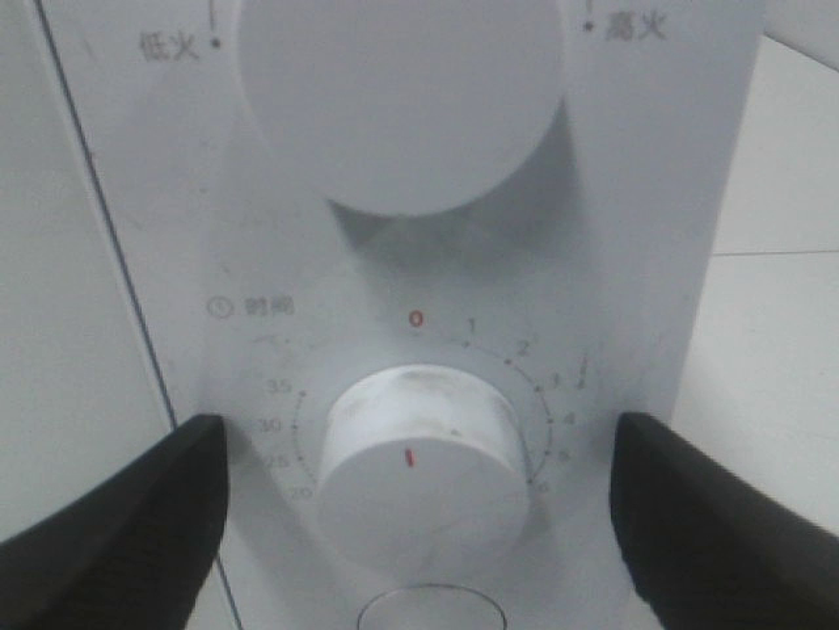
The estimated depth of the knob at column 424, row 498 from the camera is 10.8 cm.
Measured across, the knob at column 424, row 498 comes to 3.3 cm.
